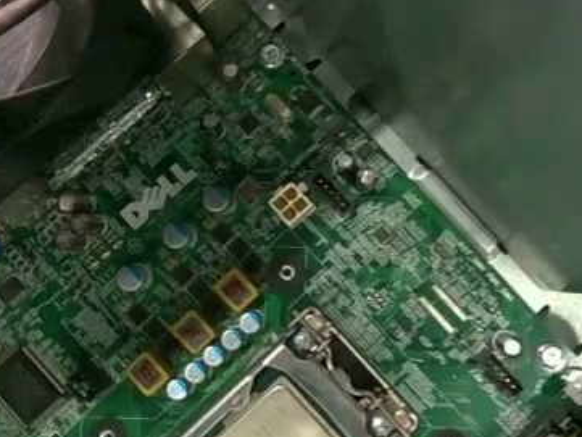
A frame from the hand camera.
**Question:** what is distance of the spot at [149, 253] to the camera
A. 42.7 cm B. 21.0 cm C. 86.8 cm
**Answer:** B.

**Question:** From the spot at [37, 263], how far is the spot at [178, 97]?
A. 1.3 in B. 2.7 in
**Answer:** B.

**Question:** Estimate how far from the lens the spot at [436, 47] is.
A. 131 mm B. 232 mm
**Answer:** A.

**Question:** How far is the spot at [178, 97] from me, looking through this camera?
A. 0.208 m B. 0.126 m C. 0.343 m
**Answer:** A.

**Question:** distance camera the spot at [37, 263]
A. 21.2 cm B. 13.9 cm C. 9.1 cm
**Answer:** A.

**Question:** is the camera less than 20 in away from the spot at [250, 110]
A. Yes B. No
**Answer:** A.

